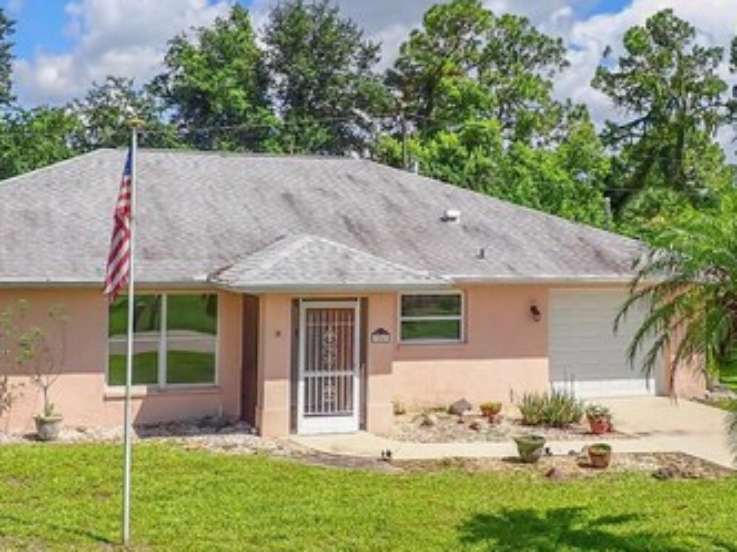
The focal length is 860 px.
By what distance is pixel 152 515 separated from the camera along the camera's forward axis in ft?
35.9

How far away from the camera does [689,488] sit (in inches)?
504

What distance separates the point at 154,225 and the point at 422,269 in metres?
5.65

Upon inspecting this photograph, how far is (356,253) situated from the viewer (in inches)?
648

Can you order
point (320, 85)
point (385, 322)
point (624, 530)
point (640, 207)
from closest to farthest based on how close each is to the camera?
point (624, 530) < point (385, 322) < point (640, 207) < point (320, 85)

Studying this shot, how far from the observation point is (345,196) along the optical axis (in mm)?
21204

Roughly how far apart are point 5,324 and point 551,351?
38.7 ft

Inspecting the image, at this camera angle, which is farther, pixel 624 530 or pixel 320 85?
pixel 320 85

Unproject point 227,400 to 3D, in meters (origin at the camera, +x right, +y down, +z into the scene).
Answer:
(-2.66, 2.31, 16.62)

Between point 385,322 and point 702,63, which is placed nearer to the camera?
point 385,322

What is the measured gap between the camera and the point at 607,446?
1404 centimetres

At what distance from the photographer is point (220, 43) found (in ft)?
140

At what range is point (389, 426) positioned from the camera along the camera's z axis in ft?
53.6

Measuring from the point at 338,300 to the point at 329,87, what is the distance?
98.6 feet

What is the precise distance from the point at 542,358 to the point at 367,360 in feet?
16.8

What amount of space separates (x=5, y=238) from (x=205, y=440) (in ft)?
17.5

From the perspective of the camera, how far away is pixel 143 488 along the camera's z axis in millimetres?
12009

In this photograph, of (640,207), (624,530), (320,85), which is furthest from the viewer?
(320,85)

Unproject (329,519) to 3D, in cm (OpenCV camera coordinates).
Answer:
(-48, 295, 1093)

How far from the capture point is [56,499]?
11.5 meters

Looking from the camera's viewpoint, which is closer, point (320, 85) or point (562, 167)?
point (562, 167)

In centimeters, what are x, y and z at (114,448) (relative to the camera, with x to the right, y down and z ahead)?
(-409, 275, 1424)

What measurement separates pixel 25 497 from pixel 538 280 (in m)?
11.2
